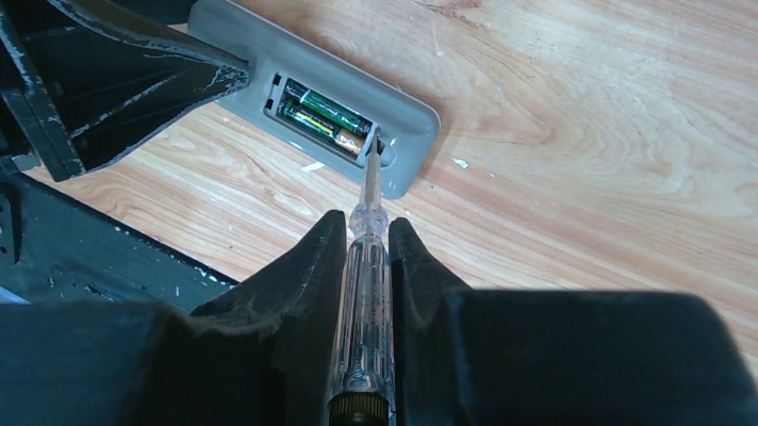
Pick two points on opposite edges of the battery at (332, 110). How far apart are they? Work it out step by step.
Physical size ≈ 4.4 cm
Edges: (286, 86), (369, 131)
Size in the image = sqrt((369 - 286)^2 + (131 - 86)^2) = 94 px
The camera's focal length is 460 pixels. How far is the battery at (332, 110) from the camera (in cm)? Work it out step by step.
Distance from the camera = focal length * physical size / size in the image = 460 * 4.4 / 94 = 21.5 cm
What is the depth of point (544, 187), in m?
0.214
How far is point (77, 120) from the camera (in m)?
0.153
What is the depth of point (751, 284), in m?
0.201
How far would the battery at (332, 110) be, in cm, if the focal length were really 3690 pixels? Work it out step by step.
Distance from the camera = focal length * physical size / size in the image = 3690 * 4.4 / 94 = 172.7 cm
